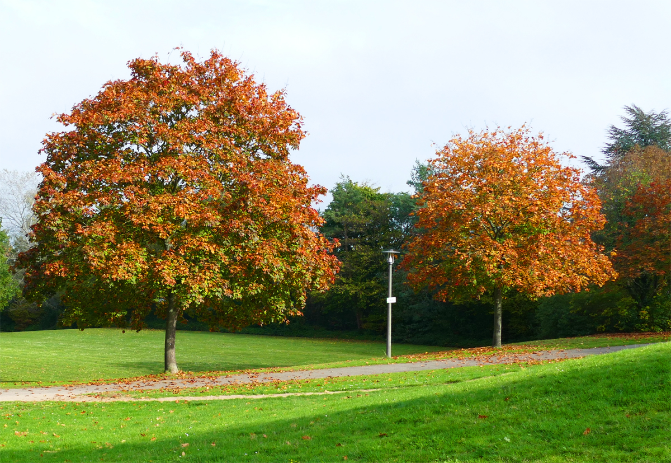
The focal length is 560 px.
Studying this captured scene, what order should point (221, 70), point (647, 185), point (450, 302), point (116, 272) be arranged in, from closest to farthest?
point (116, 272)
point (221, 70)
point (647, 185)
point (450, 302)

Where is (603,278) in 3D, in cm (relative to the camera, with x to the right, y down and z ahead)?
(1129, 198, 2370)

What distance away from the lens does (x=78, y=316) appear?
18.7 metres

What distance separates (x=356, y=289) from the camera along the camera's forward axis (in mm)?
49688

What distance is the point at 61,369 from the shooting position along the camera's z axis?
24500 millimetres

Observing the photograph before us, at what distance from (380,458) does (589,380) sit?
11.8 ft

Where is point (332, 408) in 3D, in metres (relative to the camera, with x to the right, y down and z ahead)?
(-0.06, 3.22, 10.22)

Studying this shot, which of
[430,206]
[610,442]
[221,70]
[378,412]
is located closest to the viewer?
[610,442]

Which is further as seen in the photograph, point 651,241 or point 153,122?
point 651,241

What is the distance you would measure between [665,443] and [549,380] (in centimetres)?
284

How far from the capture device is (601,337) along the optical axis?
2456cm

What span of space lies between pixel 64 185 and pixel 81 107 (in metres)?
3.16

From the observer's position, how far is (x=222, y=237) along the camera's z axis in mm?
18047

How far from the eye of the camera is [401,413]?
863 centimetres

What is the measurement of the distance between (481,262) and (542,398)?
48.7 ft

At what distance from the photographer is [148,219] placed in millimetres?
16594

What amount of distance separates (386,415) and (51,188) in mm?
12834

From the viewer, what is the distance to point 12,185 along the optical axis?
50.8 m

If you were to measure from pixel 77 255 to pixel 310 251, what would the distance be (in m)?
7.20

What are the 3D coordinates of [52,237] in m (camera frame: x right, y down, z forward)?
(-8.75, 0.19, 17.39)

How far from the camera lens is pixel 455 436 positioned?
23.5 ft

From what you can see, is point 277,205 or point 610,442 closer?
point 610,442

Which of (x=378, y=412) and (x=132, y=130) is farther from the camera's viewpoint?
(x=132, y=130)
